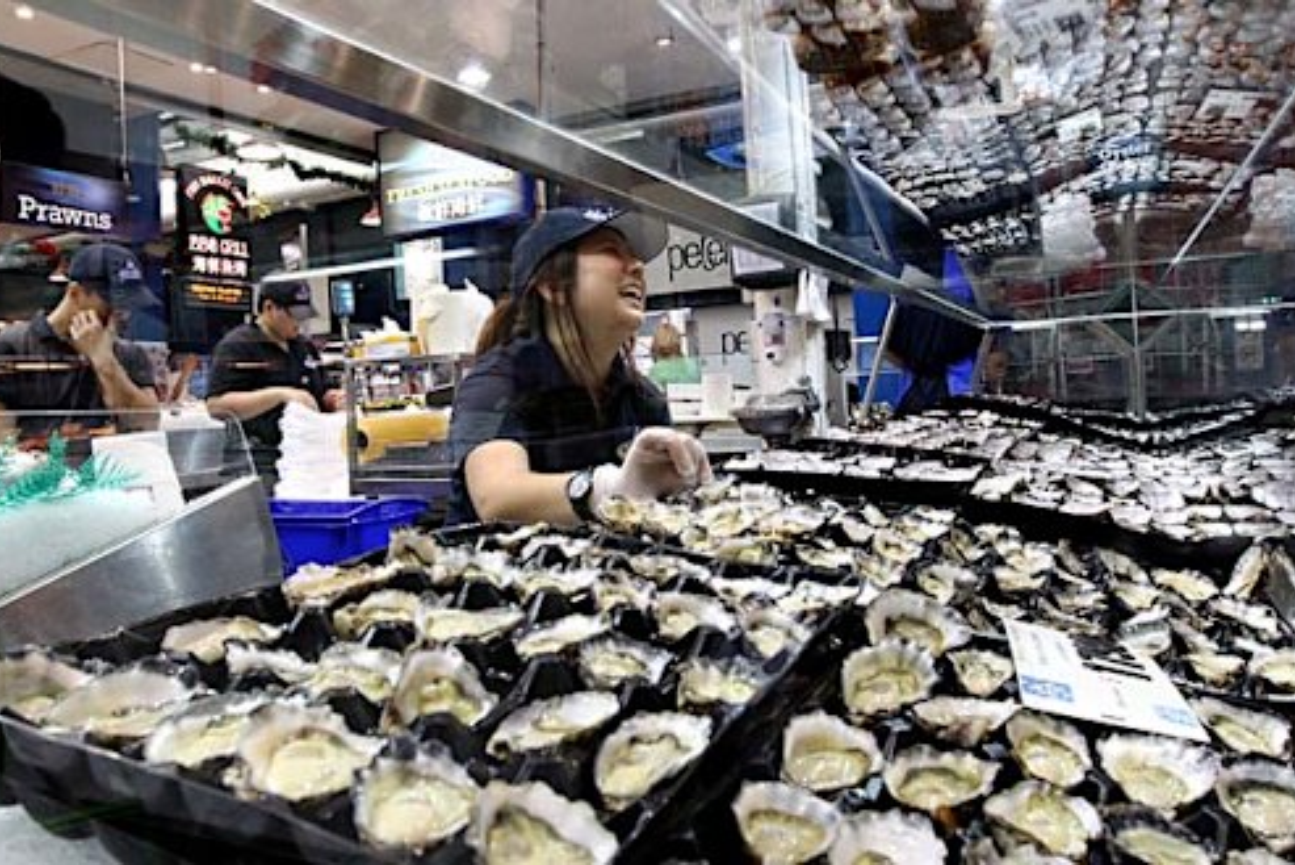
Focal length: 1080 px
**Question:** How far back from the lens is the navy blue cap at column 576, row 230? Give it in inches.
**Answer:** The scene depth at the navy blue cap at column 576, row 230 is 60.1 inches.

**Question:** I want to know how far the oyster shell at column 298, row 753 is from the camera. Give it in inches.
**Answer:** In camera coordinates, the oyster shell at column 298, row 753 has a depth of 22.3 inches.

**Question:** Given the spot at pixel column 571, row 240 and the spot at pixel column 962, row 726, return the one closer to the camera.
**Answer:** Depth-wise, of the spot at pixel column 571, row 240 and the spot at pixel column 962, row 726, the nearer is the spot at pixel column 962, row 726.

